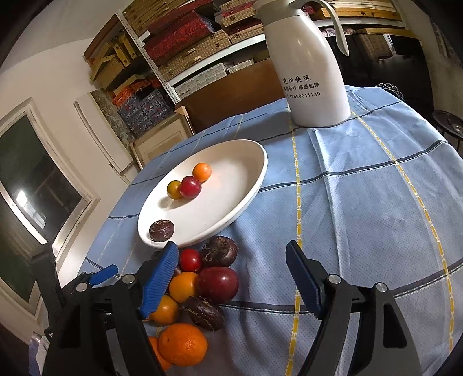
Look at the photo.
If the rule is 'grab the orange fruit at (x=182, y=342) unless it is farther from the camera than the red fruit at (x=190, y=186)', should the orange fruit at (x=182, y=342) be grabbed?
yes

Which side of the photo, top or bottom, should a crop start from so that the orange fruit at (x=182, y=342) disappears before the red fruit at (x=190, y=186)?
bottom

